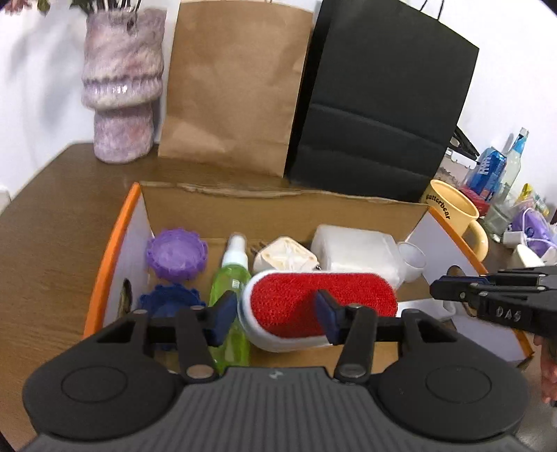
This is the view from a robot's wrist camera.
more remote of pixel (314, 348) and pixel (285, 78)	pixel (285, 78)
pixel (308, 100) depth (from camera)	13 in
pixel (385, 79) vs pixel (334, 12) closest	pixel (334, 12)
pixel (180, 277) depth value	8 in
pixel (314, 348) ↔ pixel (180, 277) distance	5 in
depth at pixel (120, 127)	12 in
